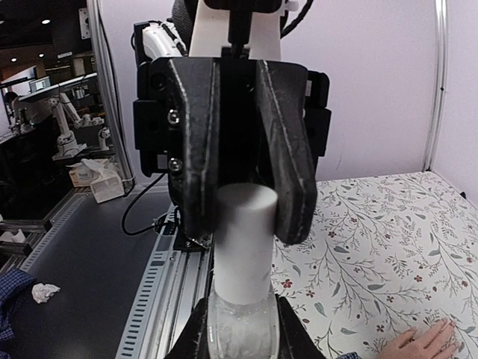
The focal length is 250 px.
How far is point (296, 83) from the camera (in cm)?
8.4
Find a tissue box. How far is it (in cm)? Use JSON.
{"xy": [82, 176], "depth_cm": 80.9}
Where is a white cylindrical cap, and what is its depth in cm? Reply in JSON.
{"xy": [246, 205], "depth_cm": 5.9}
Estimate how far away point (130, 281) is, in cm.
43.4
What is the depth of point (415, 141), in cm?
71.9
